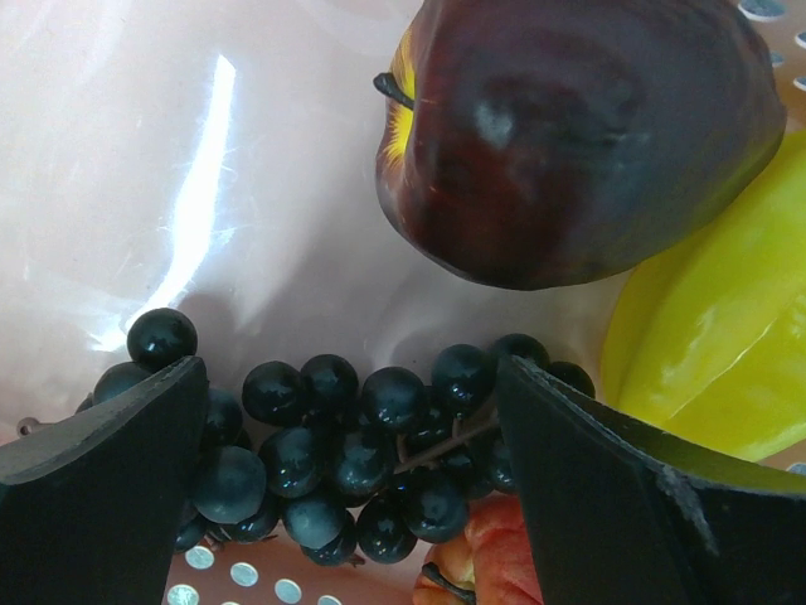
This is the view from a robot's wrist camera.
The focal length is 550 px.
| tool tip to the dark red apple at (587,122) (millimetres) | 84 |
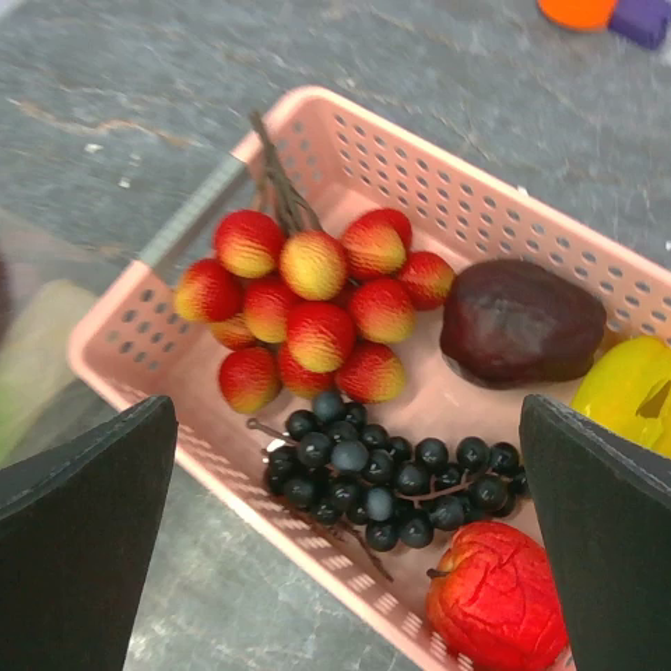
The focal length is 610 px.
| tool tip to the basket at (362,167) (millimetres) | 264 |
